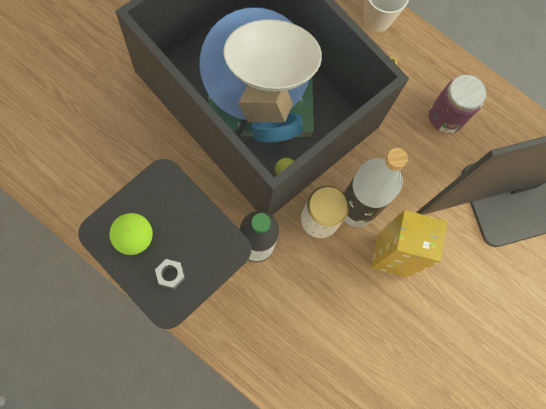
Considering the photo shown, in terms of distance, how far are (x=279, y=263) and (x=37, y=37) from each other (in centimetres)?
66.2

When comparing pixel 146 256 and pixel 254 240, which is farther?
pixel 254 240

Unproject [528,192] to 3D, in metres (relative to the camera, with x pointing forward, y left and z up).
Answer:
(1.227, -0.501, 0.024)

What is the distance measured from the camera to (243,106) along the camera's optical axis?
1112 millimetres

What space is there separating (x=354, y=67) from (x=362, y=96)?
7.1 centimetres

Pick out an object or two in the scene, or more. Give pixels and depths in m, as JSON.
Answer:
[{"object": "bowl", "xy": [272, 54], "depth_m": 1.118}, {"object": "box", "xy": [409, 244], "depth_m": 1.000}]

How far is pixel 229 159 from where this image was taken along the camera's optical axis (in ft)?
3.573

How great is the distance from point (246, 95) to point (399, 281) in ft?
1.469

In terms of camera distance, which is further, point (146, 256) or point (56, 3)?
point (56, 3)

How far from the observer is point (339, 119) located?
124.7cm

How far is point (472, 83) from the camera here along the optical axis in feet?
3.780

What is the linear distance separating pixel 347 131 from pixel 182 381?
105.4 cm

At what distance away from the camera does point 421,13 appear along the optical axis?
2142mm

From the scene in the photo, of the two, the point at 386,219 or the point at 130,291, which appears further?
the point at 386,219

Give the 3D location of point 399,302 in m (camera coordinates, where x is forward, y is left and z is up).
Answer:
(1.166, -0.236, -0.182)

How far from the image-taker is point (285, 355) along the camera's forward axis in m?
1.128

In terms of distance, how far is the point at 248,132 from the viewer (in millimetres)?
1209

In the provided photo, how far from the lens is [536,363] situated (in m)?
1.154
